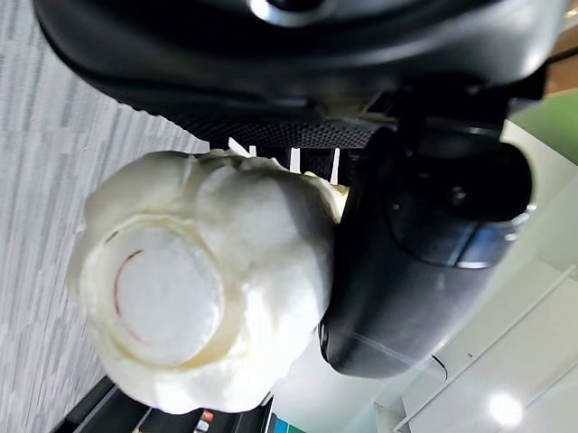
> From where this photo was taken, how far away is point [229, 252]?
The depth is 6 centimeters.
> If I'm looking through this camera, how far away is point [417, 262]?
5 centimeters or so.
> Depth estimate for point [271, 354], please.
The camera is 7 centimeters from point [271, 354].
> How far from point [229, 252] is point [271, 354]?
About 3 centimeters apart.
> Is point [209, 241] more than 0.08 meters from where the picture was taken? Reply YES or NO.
NO
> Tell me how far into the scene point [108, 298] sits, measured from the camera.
Maybe 7 centimeters.
